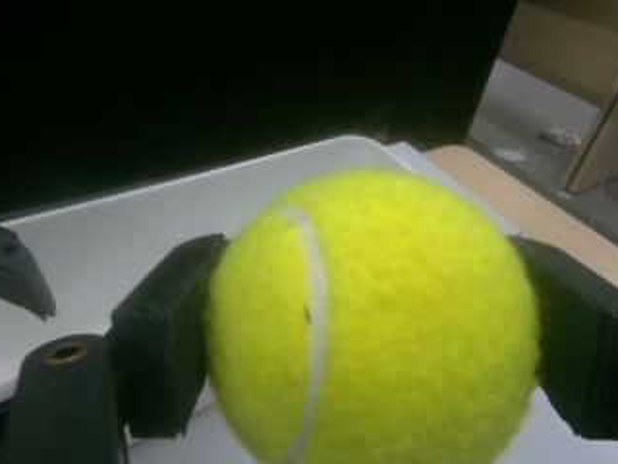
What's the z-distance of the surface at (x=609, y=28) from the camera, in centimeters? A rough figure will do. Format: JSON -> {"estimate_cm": 132}
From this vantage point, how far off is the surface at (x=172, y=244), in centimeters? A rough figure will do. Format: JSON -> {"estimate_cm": 27}
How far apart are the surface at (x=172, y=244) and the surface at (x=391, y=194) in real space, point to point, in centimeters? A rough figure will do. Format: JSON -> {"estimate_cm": 22}
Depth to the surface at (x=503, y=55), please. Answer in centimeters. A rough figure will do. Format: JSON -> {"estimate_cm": 167}
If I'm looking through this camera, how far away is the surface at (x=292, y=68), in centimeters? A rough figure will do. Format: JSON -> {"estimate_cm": 122}
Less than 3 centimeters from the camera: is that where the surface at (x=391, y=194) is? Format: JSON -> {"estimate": false}
